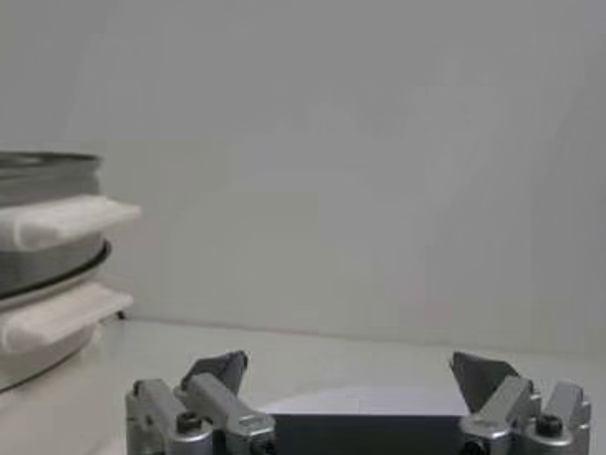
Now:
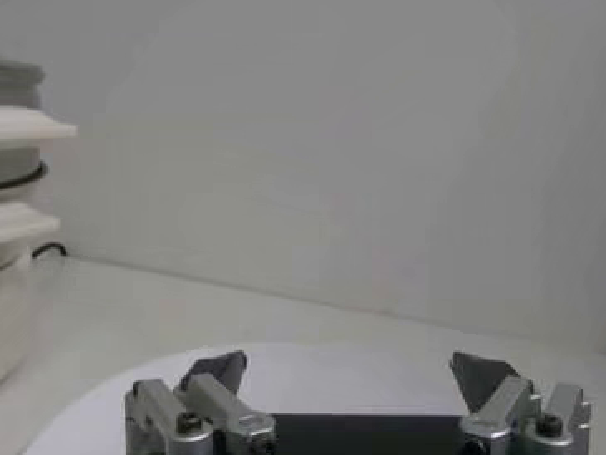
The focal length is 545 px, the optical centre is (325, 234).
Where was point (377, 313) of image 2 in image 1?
[432, 343]
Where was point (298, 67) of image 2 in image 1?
[328, 115]
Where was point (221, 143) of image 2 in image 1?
[262, 196]
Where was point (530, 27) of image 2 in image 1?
[551, 49]
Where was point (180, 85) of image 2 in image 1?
[216, 145]
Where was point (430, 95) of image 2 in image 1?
[460, 126]
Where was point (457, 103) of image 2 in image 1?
[487, 131]
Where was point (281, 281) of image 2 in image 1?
[334, 322]
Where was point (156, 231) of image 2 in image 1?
[208, 286]
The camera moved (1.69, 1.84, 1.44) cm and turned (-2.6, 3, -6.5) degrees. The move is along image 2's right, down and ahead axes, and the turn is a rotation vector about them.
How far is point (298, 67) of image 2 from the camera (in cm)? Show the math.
Same point in image 1: (328, 115)
Lens distortion: small
Without the rotation = (328, 115) rotated by (2.6, -3, 6.5) degrees = (314, 88)
Parallax in y = 88 − 67 = 21 px
Pixels from centre = 88 − 234 = -146 px
Depth = (focal length × move down − pixels from centre × move ahead) / parallax = (545 × 1.84 − (-146) × 1.44) / 21 = (1002.8 − (-210.24)) / 21 = 1213.04 / 21 = 57.8 cm
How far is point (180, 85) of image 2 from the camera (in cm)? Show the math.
Same point in image 1: (216, 145)
Lens distortion: small
Without the rotation = (216, 145) rotated by (2.6, -3, 6.5) degrees = (197, 105)
Parallax in y = 105 − 85 = 20 px
Pixels from centre = 105 − 234 = -129 px
Depth = (focal length × move down − pixels from centre × move ahead) / parallax = (545 × 1.84 − (-129) × 1.44) / 20 = (1002.8 − (-185.76)) / 20 = 1188.56 / 20 = 59.4 cm
